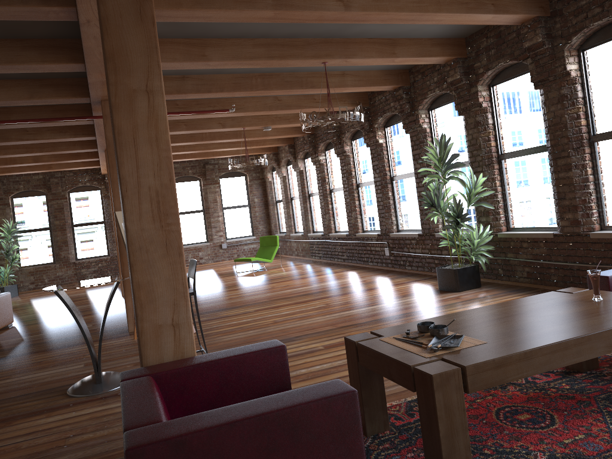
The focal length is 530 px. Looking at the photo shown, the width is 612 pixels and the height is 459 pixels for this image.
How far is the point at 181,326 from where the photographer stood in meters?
2.91

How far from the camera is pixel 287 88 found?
7.89m

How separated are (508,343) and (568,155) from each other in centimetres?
409

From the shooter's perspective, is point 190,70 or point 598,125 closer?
point 598,125

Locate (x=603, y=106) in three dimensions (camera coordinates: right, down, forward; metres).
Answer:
(3.18, -1.06, 5.66)

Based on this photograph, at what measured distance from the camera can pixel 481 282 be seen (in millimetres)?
7456

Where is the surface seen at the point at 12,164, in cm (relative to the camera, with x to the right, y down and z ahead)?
(-654, -90, 1179)

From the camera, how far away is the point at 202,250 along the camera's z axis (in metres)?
16.5

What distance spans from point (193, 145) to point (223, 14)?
8.75 meters

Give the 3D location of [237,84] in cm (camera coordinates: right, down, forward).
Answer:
(-99, -174, 763)

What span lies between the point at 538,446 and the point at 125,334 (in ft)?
18.2

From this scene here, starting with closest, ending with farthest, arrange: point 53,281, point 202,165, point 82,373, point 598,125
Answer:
point 82,373 → point 598,125 → point 53,281 → point 202,165

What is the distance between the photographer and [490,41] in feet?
22.3

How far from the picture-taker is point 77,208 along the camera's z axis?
15477mm

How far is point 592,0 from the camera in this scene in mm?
5389

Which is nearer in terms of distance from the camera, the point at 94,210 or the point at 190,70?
the point at 190,70

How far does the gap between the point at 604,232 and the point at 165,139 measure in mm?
4797

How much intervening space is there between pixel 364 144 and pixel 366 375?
8.27 meters

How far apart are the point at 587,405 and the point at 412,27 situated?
4881 millimetres

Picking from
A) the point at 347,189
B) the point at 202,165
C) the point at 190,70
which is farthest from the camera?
the point at 202,165

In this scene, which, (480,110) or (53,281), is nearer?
(480,110)

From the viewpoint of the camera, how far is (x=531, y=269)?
665 cm

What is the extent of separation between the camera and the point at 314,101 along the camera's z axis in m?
9.62
